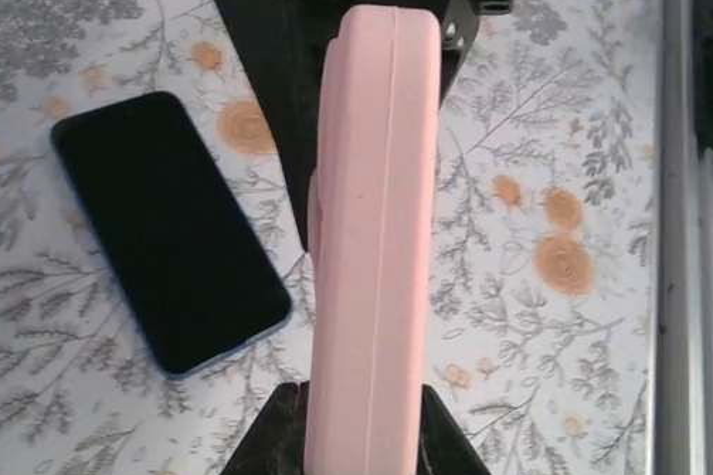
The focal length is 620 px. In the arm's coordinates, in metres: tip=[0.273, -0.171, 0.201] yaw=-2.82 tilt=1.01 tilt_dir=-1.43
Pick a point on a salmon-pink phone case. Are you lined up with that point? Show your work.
Salmon-pink phone case: at (377, 114)
Going straight down, the gripper lands at: (353, 418)
Error right in the image ≈ -0.009 m (measured in the arm's xy plane; from this camera angle, the point appears right of the landing spot)
Error up in the image ≈ 0.024 m
Image right, in the arm's axes = (cos(yaw), sin(yaw)) = (cos(-2.82), sin(-2.82)) = (-0.949, -0.316)
Image up, in the arm's axes = (-sin(yaw), cos(yaw)) = (0.316, -0.949)
Move = error right * image right + error up * image up = -0.009 * (-0.949, -0.316) + 0.024 * (0.316, -0.949) = (0.016, -0.020) m
New position = tip + move = (0.273, -0.171) + (0.016, -0.020) = (0.289, -0.191) m
Distance to move = sqrt(0.016^2 + (-0.020)^2) = 0.026 m
Lined up (within 0.02 m)? 0.026 >= 0.02, so no
